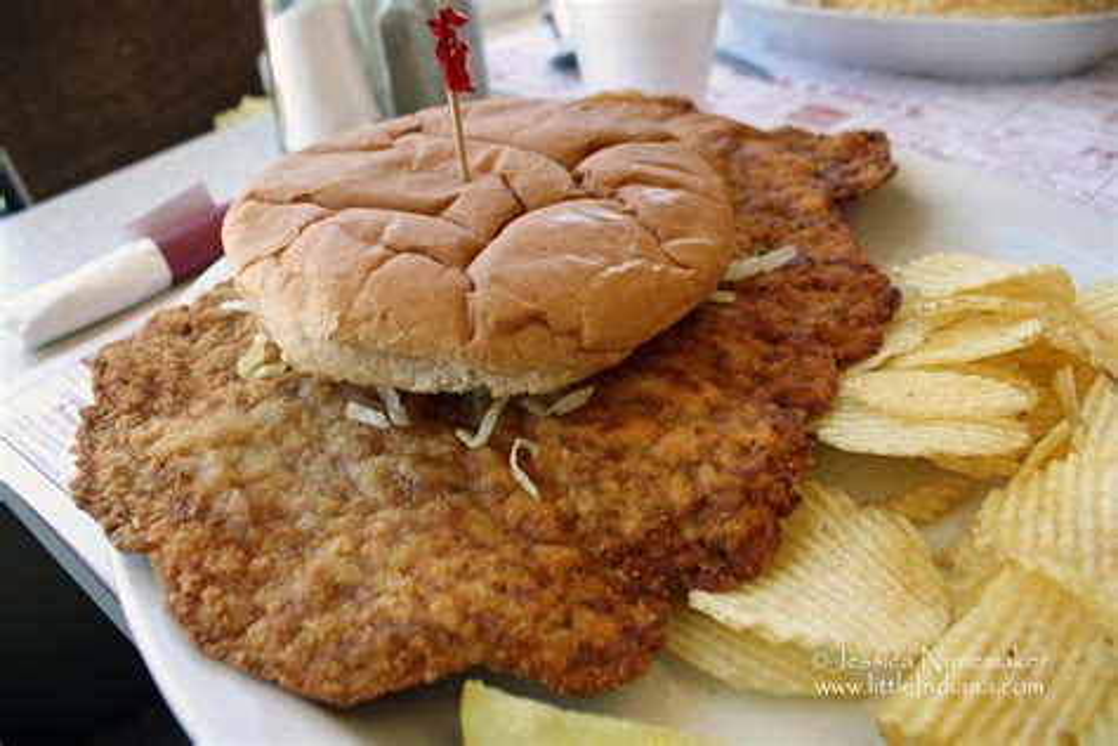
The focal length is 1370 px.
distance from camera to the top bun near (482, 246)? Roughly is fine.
Roughly 30 cm
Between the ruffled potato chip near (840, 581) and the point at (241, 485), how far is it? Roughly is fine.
Roughly 13 cm
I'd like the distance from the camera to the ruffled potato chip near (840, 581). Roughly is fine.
Roughly 28 cm
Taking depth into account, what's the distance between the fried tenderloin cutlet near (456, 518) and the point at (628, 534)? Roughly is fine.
Roughly 4 cm
